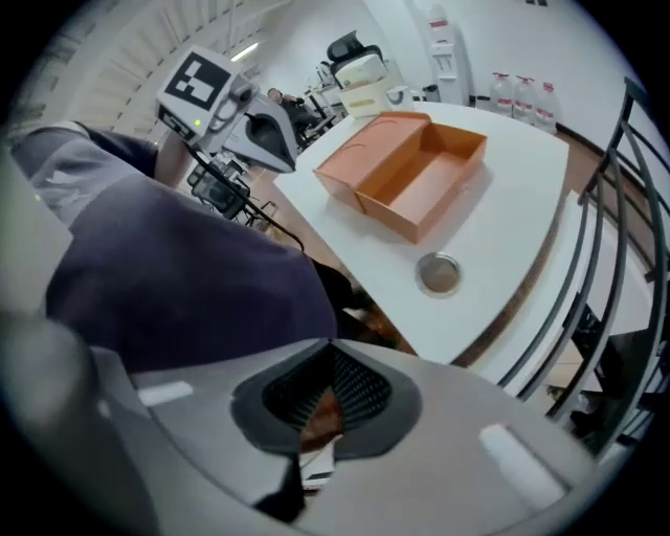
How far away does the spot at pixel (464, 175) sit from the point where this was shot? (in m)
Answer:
0.199m.
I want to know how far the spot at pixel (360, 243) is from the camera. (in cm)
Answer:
29.3cm.
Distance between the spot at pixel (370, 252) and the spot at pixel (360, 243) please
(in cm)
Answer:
2.9cm.
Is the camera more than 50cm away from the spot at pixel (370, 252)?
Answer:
No.
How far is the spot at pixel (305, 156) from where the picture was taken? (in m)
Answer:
0.567m.
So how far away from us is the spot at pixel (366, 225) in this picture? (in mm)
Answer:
300mm.
